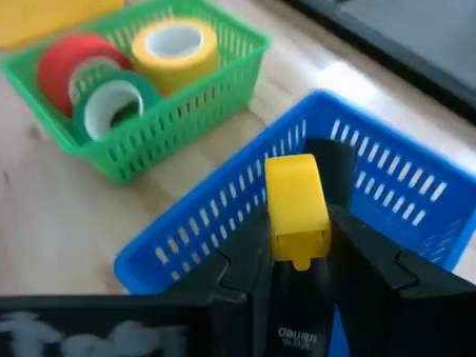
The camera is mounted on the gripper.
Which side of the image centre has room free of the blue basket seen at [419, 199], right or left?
left
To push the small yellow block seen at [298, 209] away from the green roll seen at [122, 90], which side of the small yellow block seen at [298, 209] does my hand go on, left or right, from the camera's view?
left
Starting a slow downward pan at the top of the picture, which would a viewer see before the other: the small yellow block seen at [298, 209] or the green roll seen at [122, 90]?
the green roll
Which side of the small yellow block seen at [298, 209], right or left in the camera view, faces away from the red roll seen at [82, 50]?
right
